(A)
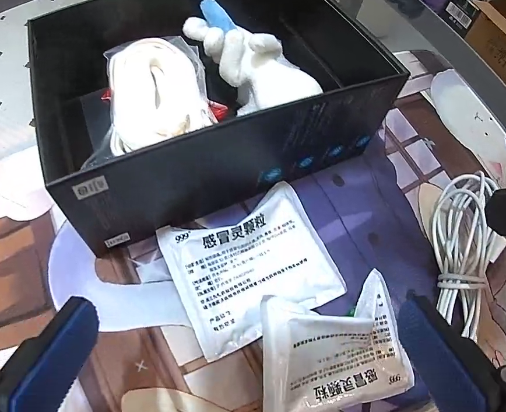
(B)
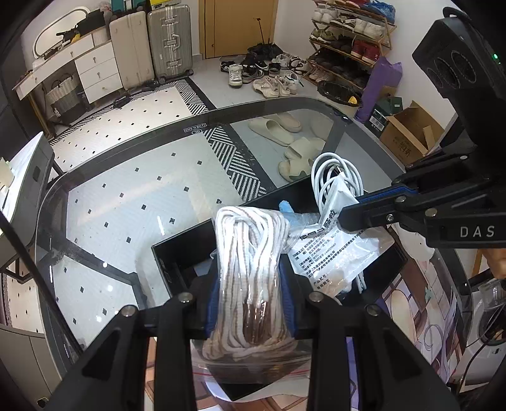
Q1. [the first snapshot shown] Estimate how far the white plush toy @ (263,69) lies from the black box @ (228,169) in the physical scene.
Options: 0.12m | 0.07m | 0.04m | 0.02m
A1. 0.07m

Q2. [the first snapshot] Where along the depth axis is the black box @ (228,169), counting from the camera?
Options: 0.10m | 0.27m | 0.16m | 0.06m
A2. 0.16m

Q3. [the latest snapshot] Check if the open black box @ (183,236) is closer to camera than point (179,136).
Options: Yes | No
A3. Yes

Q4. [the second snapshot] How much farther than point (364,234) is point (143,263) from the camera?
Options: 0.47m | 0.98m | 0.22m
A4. 0.47m

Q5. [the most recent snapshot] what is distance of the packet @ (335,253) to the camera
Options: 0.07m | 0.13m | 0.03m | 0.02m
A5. 0.13m

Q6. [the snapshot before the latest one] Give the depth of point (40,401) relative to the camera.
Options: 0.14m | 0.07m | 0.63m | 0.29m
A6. 0.07m

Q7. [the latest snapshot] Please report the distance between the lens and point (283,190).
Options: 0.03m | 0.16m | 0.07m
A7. 0.16m

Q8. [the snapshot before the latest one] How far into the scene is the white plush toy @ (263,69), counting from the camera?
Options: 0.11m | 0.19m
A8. 0.19m

